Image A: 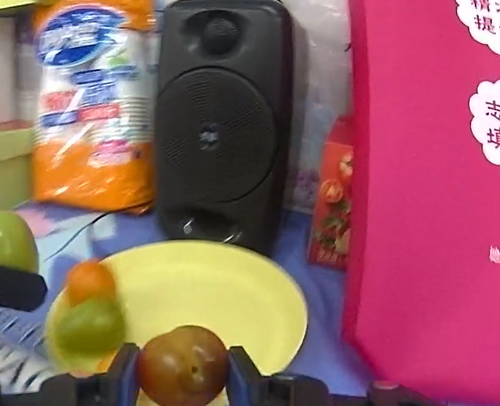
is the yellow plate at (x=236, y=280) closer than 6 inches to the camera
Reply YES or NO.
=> NO
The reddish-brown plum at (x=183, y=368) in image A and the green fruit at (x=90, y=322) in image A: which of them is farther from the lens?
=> green fruit
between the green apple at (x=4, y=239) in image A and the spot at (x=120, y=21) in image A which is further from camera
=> spot at (x=120, y=21) in image A
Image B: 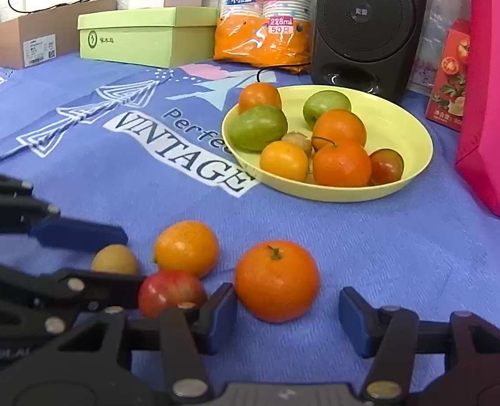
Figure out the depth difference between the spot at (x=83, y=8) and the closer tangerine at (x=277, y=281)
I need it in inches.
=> 18.1
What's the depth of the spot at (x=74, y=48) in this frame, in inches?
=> 24.1
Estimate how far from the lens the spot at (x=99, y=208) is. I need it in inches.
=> 8.4
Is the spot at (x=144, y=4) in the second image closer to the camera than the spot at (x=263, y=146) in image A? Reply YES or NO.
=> NO
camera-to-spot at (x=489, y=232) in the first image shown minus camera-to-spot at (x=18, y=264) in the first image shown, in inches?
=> 3.4
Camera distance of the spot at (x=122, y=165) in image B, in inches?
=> 9.8
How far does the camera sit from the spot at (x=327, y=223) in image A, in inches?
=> 15.6
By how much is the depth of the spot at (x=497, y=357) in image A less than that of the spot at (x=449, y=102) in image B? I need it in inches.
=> 2.1
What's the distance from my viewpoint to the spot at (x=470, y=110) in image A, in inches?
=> 11.4
